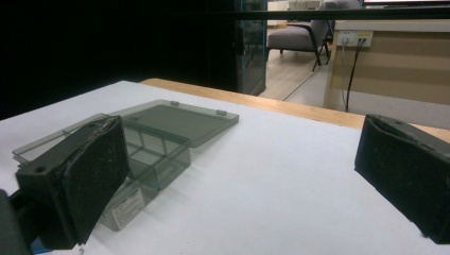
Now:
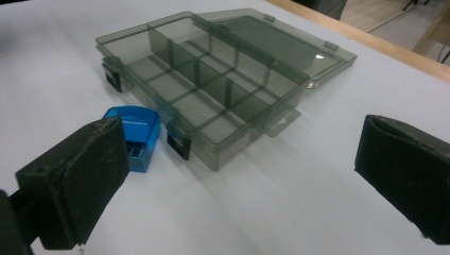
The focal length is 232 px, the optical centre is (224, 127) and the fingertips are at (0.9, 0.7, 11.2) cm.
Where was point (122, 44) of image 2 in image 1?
[39, 150]
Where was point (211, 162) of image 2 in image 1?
[110, 222]
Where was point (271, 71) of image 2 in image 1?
[165, 141]
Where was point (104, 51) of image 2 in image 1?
[20, 159]
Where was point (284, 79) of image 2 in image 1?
[174, 144]
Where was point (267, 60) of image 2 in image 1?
[160, 134]
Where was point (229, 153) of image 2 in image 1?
[125, 211]
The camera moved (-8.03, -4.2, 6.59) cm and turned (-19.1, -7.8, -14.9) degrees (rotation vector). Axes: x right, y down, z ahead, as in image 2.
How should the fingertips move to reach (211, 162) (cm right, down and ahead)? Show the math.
In image 1: (110, 222)
Lens distortion: small
Corrected for the turn = (110, 222) rotated by (19.1, 7.8, 14.9) degrees = (143, 113)
Shift in x = 143 − 211 = -68 px
Pixels from centre = 143 − 224 = -81 px
Depth = (focal length × move right − pixels from centre × move ahead) ÷ shift = (232 × (-8.03) − (-81) × 6.59) ÷ (-68) = (-1862.96 − (-533.79)) ÷ (-68) = -1329.17 ÷ (-68) = 19.5 cm
Right of the camera = (x − centre x) × depth ÷ focal length = (211 − 224) × 19.5 ÷ 232 = -1.1 cm
Down from the camera = (y − centre y) × depth ÷ focal length = (162 − 127) × 19.5 ÷ 232 = 2.9 cm
Offset = (right, down, depth) − fingertips = (-1.1, 2.9, 19.5) − (0.9, 0.7, 11.2) = (-2.0, 2.2, 8.3) cm
Between the fingers? no
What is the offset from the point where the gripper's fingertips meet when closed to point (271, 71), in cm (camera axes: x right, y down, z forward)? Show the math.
In image 1: (165, 141)
Lens distortion: small
Corrected for the turn = (165, 141) rotated by (19.1, 7.8, 14.9) degrees = (204, 51)
Shift in x = 204 − 271 = -67 px
Pixels from centre = 204 − 224 = -20 px
Depth = (focal length × move right − pixels from centre × move ahead) ÷ shift = (232 × (-8.03) − (-20) × 6.59) ÷ (-67) = (-1862.96 − (-131.8)) ÷ (-67) = -1731.16 ÷ (-67) = 25.8 cm
Right of the camera = (x − centre x) × depth ÷ focal length = (271 − 224) × 25.8 ÷ 232 = 5.2 cm
Down from the camera = (y − centre y) × depth ÷ focal length = (71 − 127) × 25.8 ÷ 232 = -6.2 cm
Offset = (right, down, depth) − fingertips = (5.2, -6.2, 25.8) − (0.9, 0.7, 11.2) = (4.3, -6.9, 14.6) cm
Between the fingers? no
